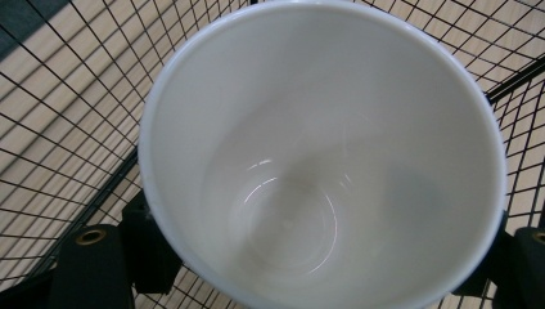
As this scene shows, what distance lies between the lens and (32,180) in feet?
0.652

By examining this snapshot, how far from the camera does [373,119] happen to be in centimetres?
8.4

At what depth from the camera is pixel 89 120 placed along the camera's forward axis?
0.714ft

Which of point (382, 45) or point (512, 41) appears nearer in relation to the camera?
point (382, 45)

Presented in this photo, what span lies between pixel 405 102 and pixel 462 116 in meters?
0.015

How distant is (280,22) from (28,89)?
255 millimetres

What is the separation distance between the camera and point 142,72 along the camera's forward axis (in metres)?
0.236

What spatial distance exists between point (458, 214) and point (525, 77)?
16.9 centimetres

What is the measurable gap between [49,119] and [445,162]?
0.864 ft

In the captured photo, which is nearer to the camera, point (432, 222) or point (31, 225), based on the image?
point (432, 222)

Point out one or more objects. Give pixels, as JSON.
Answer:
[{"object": "cup", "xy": [321, 155]}]

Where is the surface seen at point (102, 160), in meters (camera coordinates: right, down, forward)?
(-0.126, 0.005, 0.207)

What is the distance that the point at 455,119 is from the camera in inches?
2.50

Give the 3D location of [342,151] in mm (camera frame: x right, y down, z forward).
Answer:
(25, -1, 99)

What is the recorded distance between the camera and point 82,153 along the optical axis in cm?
20.8

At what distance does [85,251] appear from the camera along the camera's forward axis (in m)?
0.061

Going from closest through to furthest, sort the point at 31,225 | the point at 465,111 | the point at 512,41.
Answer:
1. the point at 465,111
2. the point at 31,225
3. the point at 512,41

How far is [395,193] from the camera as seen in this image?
8.2 centimetres
